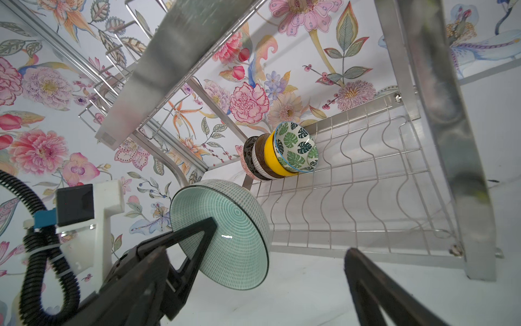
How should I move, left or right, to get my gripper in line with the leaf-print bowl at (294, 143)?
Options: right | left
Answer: right
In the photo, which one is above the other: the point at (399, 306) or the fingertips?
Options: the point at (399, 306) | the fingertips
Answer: the fingertips
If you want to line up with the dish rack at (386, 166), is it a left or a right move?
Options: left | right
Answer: right
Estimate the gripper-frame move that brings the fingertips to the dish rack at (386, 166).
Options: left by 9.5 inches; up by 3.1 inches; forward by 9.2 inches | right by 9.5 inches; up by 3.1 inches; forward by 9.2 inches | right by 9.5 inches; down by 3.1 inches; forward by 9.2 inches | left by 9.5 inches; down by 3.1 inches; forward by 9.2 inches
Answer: right by 9.5 inches; down by 3.1 inches; forward by 9.2 inches
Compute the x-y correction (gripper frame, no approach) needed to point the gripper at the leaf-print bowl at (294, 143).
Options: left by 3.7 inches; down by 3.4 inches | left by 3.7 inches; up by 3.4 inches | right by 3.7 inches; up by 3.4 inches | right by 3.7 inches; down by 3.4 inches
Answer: right by 3.7 inches; down by 3.4 inches
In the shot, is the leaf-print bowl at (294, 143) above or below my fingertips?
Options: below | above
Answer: above
